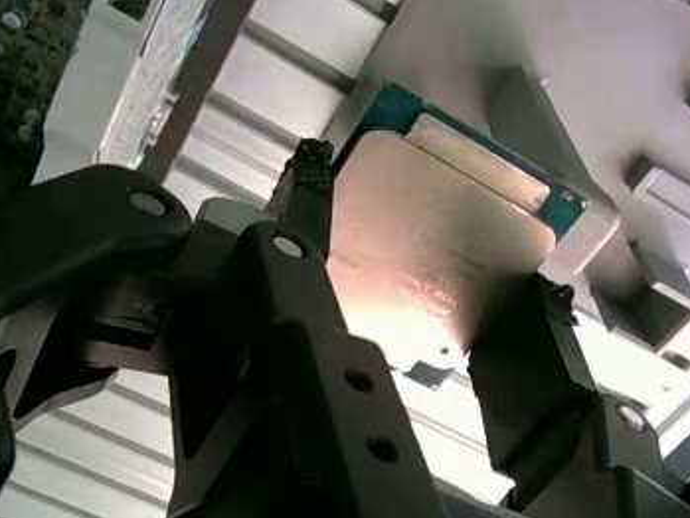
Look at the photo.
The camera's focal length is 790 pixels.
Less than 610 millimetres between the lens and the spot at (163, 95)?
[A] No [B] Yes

[B]

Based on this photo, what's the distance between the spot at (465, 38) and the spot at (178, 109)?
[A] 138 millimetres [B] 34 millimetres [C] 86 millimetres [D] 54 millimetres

[A]

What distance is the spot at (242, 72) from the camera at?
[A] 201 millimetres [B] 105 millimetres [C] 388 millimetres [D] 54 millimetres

[C]

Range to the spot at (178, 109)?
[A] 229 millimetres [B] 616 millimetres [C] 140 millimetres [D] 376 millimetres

[D]

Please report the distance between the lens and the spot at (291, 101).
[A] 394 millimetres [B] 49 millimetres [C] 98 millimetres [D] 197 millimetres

[A]

